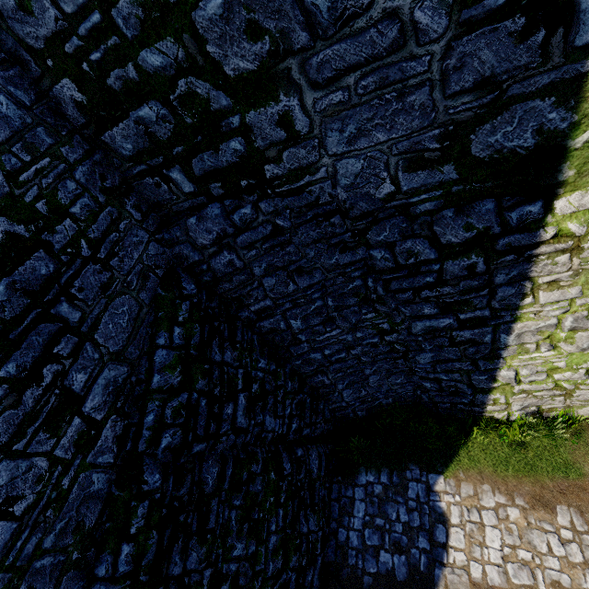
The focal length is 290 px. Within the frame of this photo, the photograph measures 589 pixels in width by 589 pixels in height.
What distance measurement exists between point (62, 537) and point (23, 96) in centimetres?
560

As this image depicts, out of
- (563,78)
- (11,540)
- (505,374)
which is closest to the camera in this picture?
(563,78)

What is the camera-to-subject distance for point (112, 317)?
449cm

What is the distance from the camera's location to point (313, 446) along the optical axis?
7531 millimetres

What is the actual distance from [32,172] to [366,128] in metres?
4.30

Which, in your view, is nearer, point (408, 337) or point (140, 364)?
point (140, 364)

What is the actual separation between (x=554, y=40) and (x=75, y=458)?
276 inches

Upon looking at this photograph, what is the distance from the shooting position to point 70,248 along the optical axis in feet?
13.4

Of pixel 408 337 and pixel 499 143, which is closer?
pixel 499 143

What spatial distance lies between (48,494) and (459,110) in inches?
259

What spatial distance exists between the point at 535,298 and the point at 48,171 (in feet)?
24.8

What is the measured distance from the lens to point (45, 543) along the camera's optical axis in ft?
11.4

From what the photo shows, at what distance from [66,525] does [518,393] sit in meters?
8.24

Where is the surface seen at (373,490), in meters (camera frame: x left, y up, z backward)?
(-1.97, -4.89, -7.36)

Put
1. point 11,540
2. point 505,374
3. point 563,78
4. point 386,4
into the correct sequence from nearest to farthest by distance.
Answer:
1. point 386,4
2. point 563,78
3. point 11,540
4. point 505,374

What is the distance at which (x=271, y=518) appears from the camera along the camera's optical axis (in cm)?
594

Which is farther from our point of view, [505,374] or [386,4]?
[505,374]

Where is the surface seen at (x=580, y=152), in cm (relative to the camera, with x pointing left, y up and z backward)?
(-332, 165, -342)

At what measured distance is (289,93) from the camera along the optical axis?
348 cm

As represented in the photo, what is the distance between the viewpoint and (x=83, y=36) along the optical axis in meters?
3.40

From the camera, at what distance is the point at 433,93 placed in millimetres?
3227

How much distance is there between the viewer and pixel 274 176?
4.41 m

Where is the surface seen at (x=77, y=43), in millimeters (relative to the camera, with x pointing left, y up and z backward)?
(2556, 2957, -3473)
